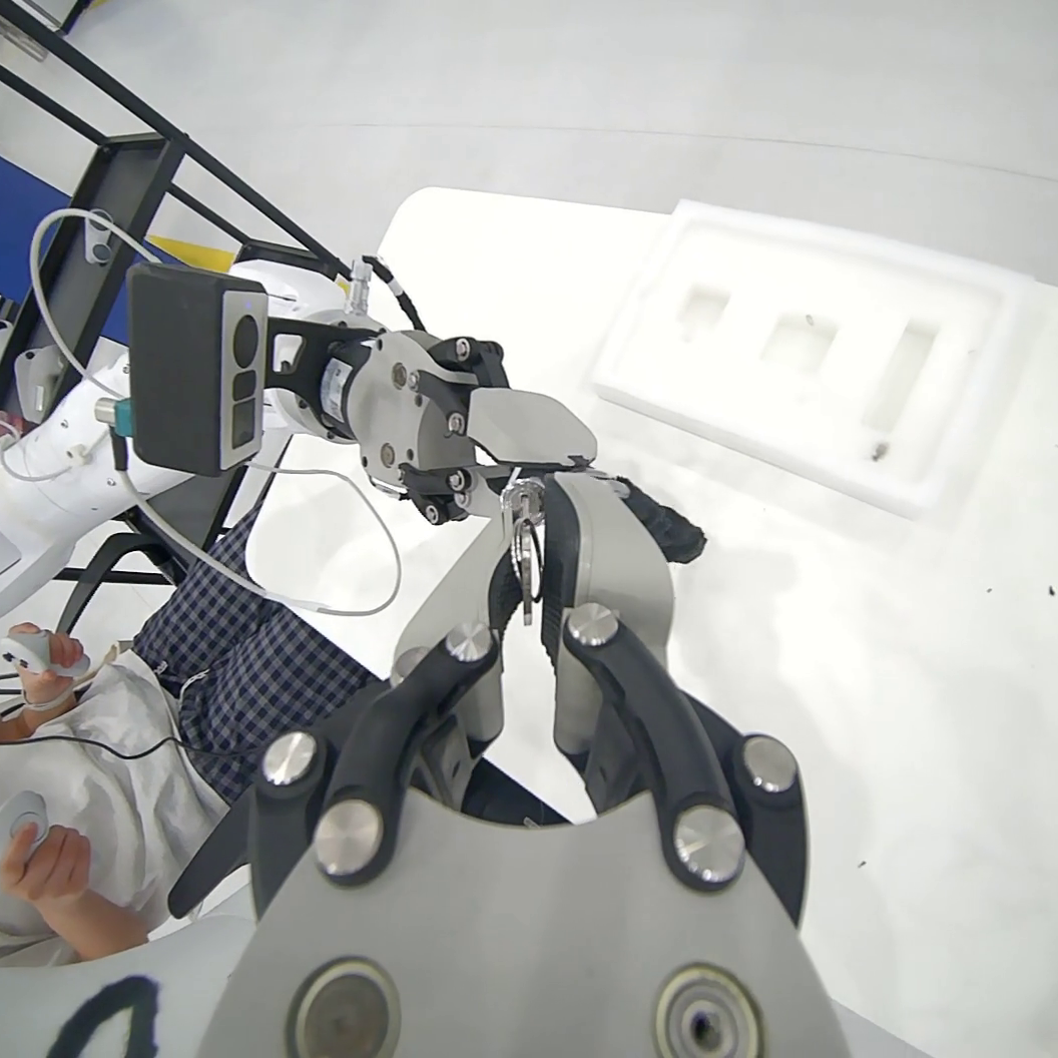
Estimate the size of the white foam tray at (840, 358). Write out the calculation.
Actual size ~ 31.4 cm
Edge pixels: (643, 269), (982, 403)
Size in pixels = sqrt((982 - 643)**2 + (403 - 269)**2) = 365 px
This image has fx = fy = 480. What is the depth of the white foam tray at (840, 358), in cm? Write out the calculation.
Depth = focal length * actual size / size in pixels = 480 * 31.4 / 365 = 41.3 cm
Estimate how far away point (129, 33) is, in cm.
289.3
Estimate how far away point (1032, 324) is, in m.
0.364
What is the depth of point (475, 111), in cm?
148.5
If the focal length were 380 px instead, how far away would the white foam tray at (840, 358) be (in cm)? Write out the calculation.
Depth = focal length * actual size / size in pixels = 380 * 31.4 / 365 = 32.7 cm
